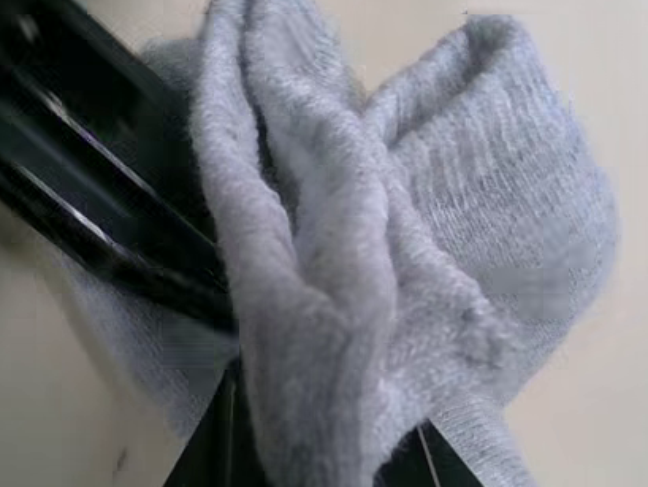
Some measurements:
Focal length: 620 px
Operator: Which is the far one, the spot at (18, 189) or the spot at (316, 295)?
A) the spot at (18, 189)
B) the spot at (316, 295)
Robot: A
Operator: Depth estimate for the spot at (252, 84), please.
A) 5.6 centimetres
B) 9.6 centimetres
C) 3.3 centimetres
Robot: B
Operator: how far apart the spot at (417, 351) and the spot at (99, 484)
A) 8.1 centimetres
B) 4.2 centimetres
C) 15.6 centimetres
D) 29.8 centimetres
Robot: A
